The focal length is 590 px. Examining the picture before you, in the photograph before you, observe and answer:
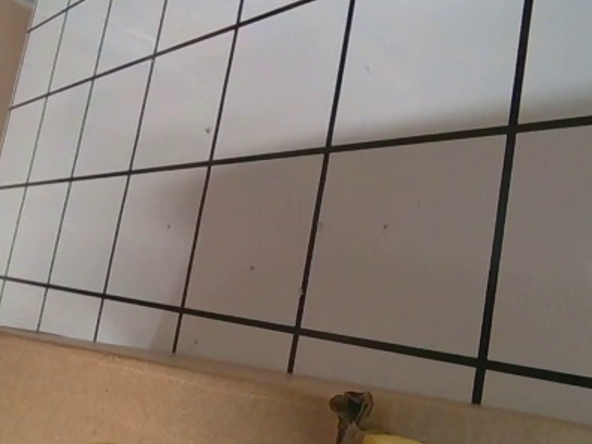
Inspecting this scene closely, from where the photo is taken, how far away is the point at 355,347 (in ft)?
0.94

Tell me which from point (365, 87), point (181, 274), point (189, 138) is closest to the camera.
point (365, 87)

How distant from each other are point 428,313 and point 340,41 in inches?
6.58

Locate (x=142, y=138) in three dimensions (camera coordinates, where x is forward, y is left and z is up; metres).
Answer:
(0.463, 0.122, 0.066)

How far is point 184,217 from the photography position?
15.82 inches

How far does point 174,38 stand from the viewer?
1.535ft

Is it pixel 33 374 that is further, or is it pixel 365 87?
pixel 365 87

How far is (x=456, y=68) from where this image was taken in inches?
11.45

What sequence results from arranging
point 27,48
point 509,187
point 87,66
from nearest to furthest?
point 509,187
point 87,66
point 27,48

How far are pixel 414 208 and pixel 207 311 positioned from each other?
0.15 metres

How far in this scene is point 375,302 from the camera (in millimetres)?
286

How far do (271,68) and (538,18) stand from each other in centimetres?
16.3

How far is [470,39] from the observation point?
29.0 centimetres

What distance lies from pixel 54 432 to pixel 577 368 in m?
0.18

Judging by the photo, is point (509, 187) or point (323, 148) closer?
point (509, 187)

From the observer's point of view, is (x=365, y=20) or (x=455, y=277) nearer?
(x=455, y=277)

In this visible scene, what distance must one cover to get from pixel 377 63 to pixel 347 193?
2.82 inches

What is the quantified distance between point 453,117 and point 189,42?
0.24 m

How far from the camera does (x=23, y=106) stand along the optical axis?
25.78 inches

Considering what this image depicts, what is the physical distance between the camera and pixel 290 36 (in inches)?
14.77

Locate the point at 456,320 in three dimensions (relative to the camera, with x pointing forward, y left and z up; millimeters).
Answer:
(258, -68, -42)

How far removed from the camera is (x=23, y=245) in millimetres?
567

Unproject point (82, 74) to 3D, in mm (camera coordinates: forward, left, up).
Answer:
(566, 209, 145)
